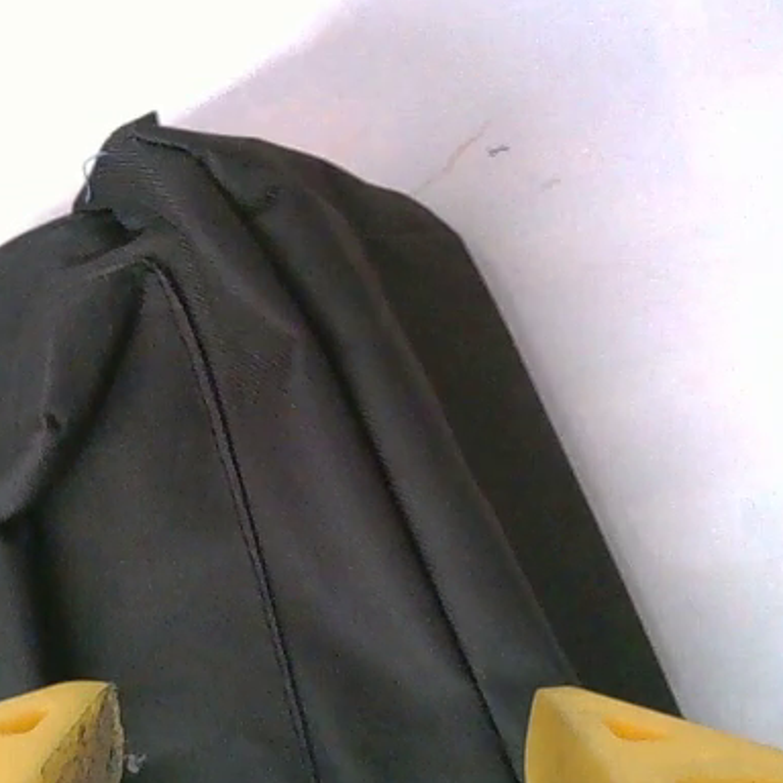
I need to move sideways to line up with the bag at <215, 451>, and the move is 2.5 cm to the left.
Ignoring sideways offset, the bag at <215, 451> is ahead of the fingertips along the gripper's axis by 9.9 cm.
